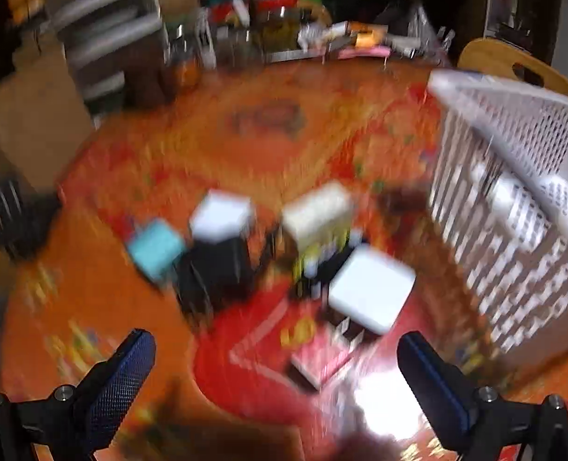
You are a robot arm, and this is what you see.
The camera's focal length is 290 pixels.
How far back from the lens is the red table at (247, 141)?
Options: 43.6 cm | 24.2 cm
43.6 cm
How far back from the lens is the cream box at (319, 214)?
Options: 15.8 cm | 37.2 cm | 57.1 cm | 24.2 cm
24.2 cm
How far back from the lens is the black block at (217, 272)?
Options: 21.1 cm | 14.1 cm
21.1 cm
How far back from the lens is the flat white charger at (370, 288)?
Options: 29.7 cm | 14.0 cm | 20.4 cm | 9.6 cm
20.4 cm
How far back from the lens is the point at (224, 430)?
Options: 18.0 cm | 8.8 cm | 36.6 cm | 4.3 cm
18.0 cm
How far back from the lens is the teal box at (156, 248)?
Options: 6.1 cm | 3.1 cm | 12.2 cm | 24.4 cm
24.4 cm
